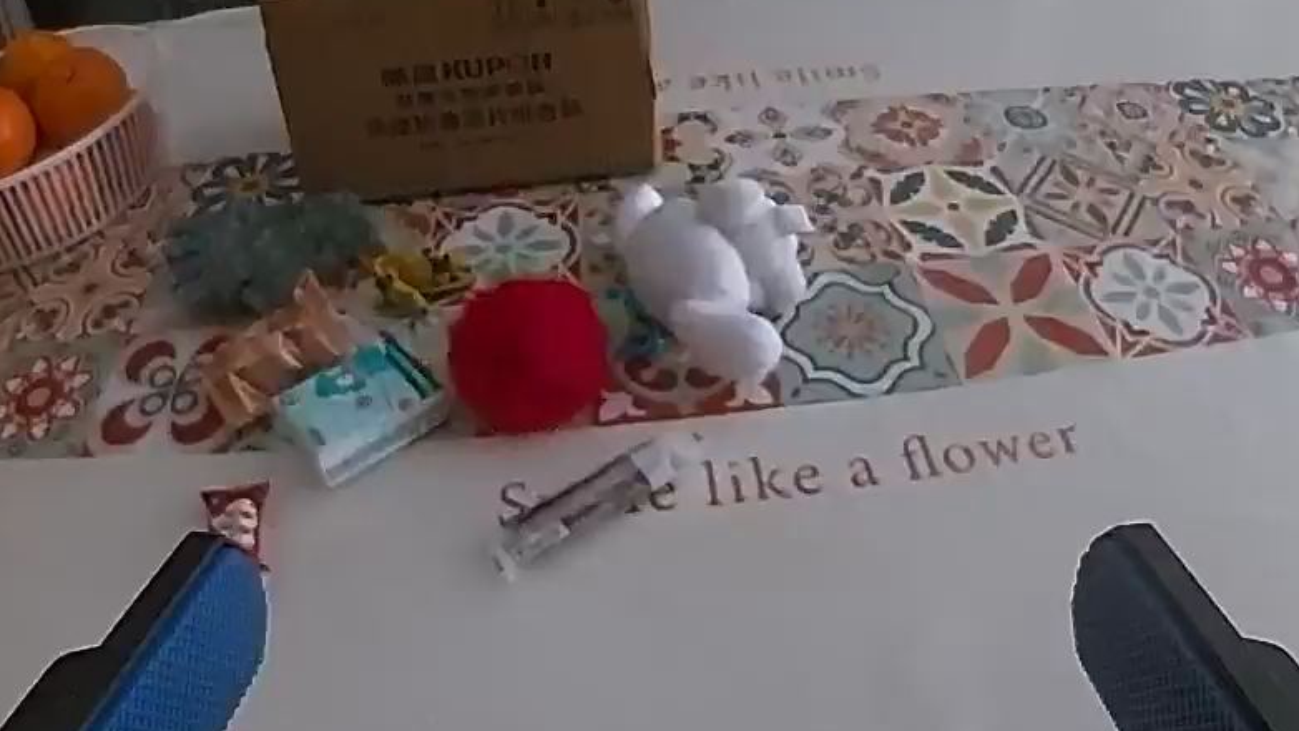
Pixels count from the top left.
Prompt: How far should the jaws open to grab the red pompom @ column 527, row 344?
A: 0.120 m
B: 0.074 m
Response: B

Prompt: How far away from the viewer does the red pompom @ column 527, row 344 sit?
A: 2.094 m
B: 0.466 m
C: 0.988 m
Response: B

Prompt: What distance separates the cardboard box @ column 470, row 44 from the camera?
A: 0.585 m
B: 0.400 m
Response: A

